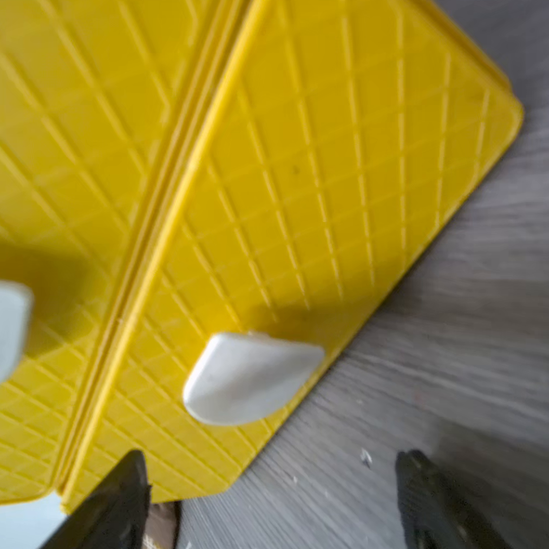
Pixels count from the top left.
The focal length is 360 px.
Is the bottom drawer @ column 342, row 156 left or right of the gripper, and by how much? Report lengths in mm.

Probably 12 millimetres right.

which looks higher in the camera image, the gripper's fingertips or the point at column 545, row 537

In the camera image, the gripper's fingertips appear higher than the point at column 545, row 537.

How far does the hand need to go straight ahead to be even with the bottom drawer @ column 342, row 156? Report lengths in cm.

Approximately 1.5 centimetres.

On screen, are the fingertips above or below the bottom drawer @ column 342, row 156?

In the image, the fingertips are below the bottom drawer @ column 342, row 156.

